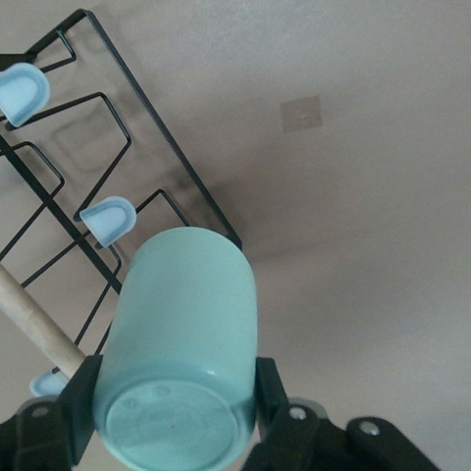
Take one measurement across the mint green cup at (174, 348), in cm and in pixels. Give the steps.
Actual size: about 5.7 cm
Edges: (106, 347), (256, 351)
Apparent size = sqrt((256 - 106)^2 + (351 - 347)^2) = 150 px
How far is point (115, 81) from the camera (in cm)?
29.5
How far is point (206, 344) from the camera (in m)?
0.131
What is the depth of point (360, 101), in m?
0.286
